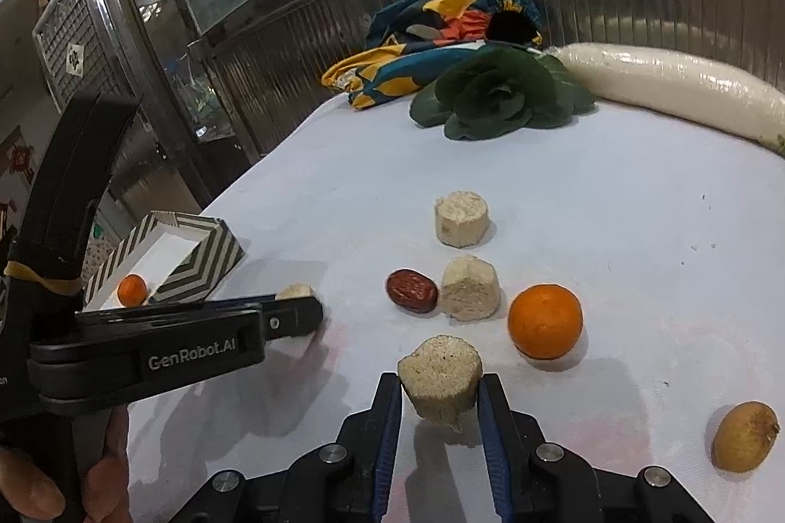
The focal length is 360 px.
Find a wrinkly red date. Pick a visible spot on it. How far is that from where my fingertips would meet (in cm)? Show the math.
Where the fingertips would meet: at (434, 394), depth ≈ 12.9 cm
Wrinkly red date: at (408, 287), depth ≈ 17.7 cm
Ahead = object depth - fingertip depth = 17.7 - 12.9 = 4.8 cm
Right of the fingertips ≈ -1.3 cm
Down from the fingertips ≈ -4.0 cm
Distance = sqrt(ahead^2 + right^2 + down^2) = sqrt(4.8^2 + (-1.3)^2 + (-4.0)^2) = 6.4 cm
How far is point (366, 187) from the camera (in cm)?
28.3
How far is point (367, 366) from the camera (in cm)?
16.8
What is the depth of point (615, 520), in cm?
6.2
